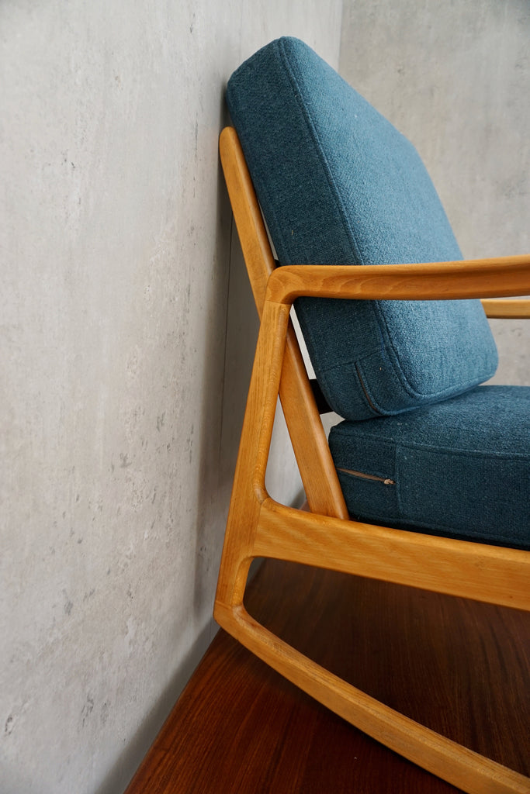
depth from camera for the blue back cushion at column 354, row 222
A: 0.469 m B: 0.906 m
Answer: B
